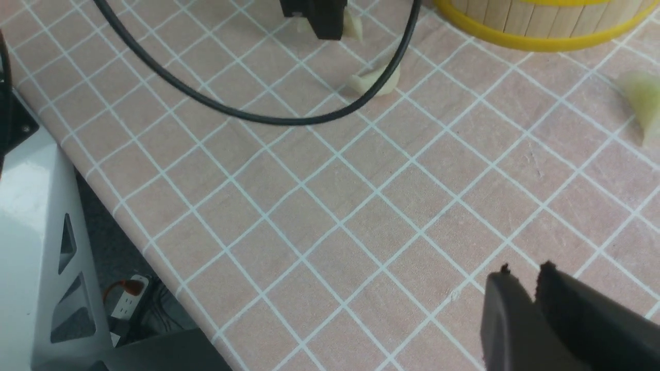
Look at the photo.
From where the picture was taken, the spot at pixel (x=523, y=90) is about 39.4 centimetres away.
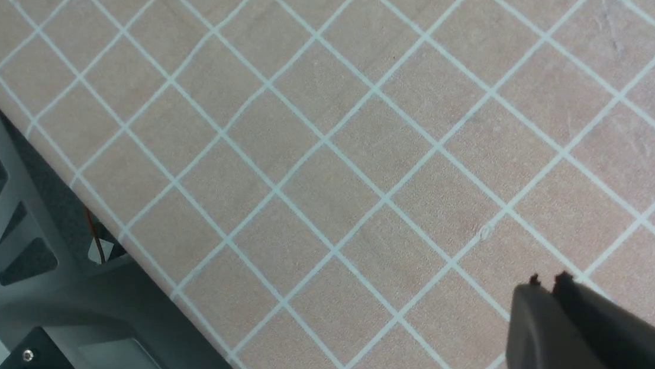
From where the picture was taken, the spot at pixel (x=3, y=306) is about 47.3 centimetres away.
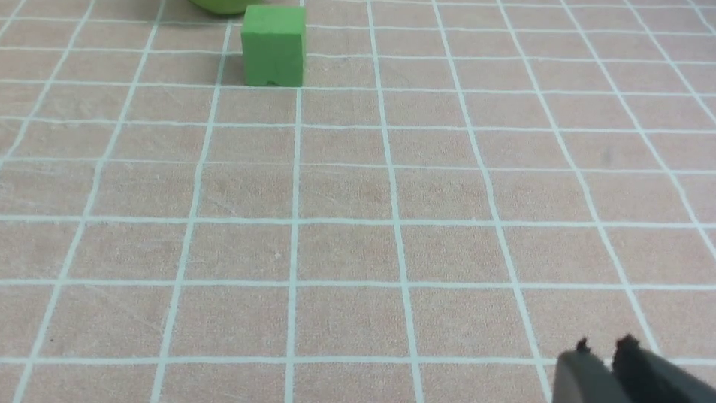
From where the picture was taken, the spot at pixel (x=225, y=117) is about 38.1 centimetres away.
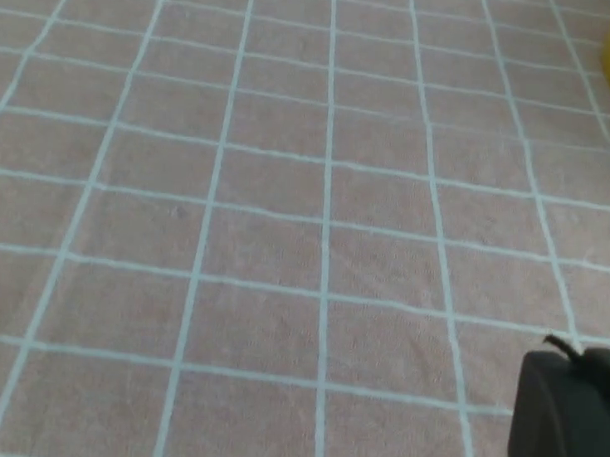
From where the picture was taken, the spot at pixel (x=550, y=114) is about 41.3 centimetres away.
